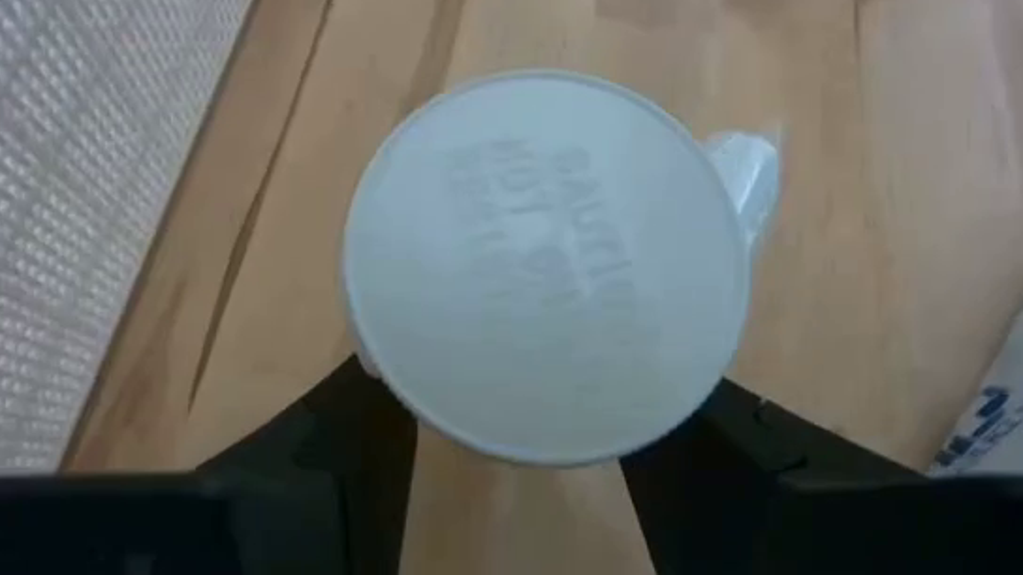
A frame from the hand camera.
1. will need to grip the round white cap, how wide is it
4.5cm, roughly.
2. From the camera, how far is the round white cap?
It's 6.8cm away.
